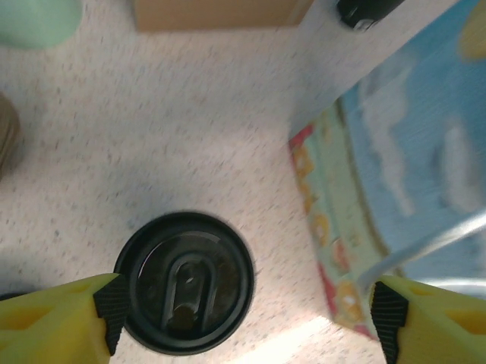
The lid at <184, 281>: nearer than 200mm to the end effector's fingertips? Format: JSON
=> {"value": true}
